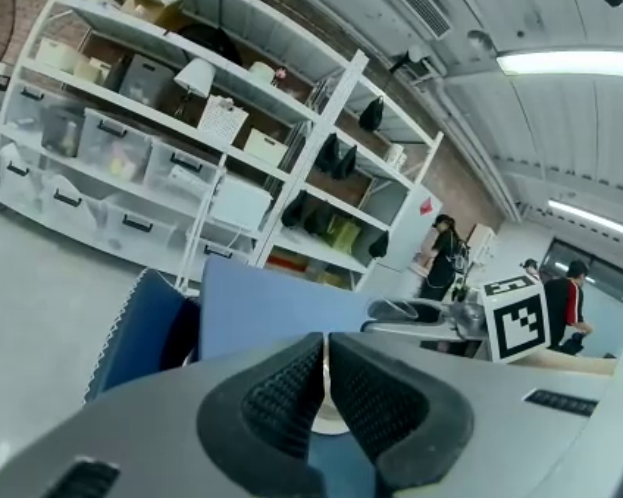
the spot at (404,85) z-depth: 1.88 m
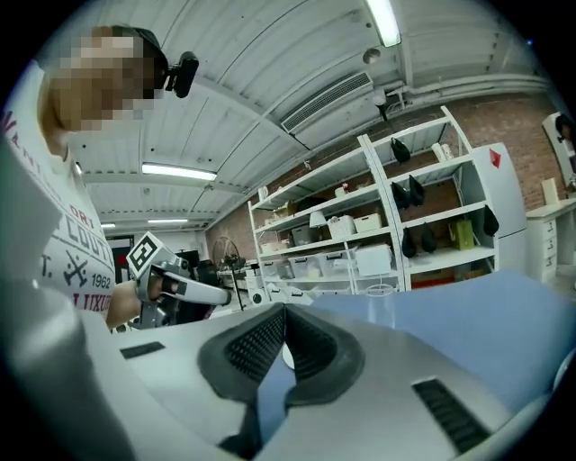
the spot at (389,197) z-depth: 1.03 m
